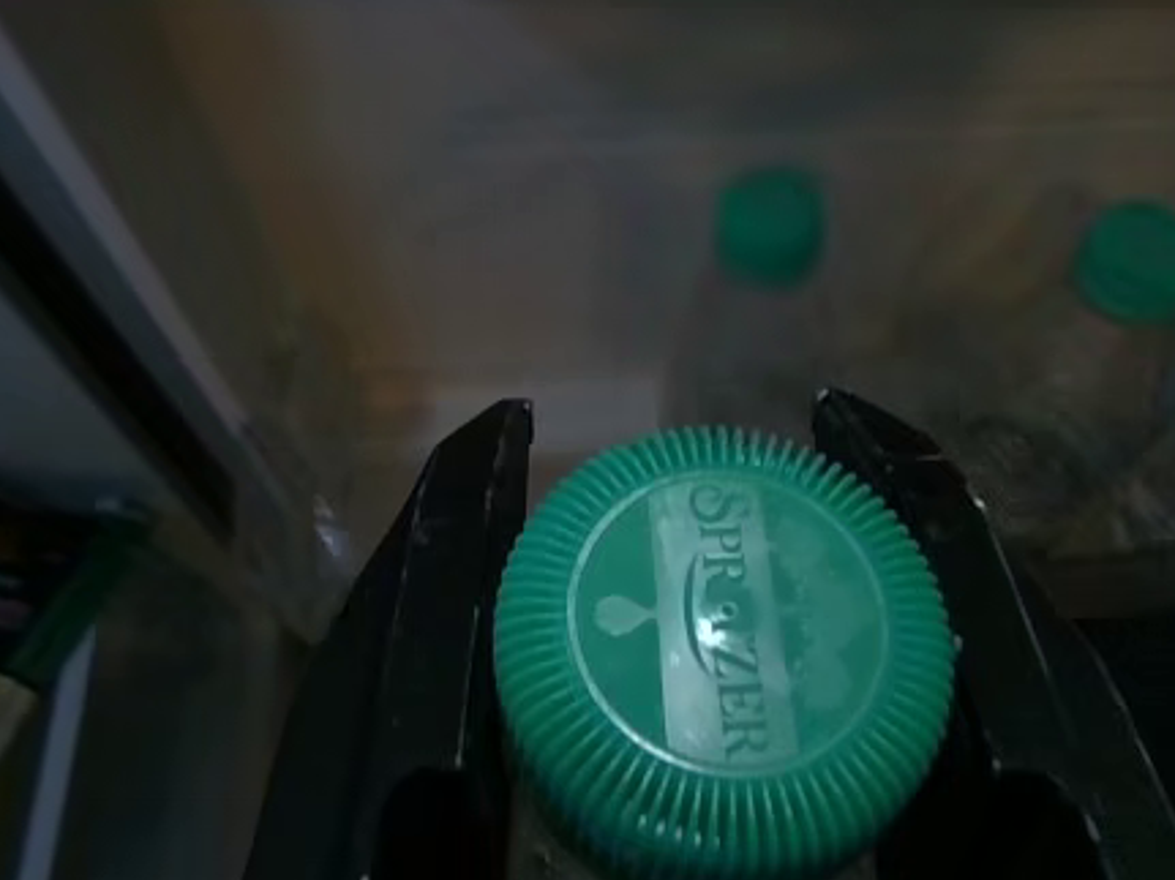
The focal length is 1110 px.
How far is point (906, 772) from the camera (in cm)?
6.7
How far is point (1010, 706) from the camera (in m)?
0.070
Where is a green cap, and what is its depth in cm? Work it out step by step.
Location: (723, 633)
Endpoints: (509, 736), (939, 592)
Size in pixels = sqrt((939 - 509)^2 + (736 - 592)^2) = 453 px
True size ≈ 2.9 cm
Depth = focal length * true size / size in pixels = 1110 * 2.9 / 453 = 7.1 cm
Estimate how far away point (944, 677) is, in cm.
7.1
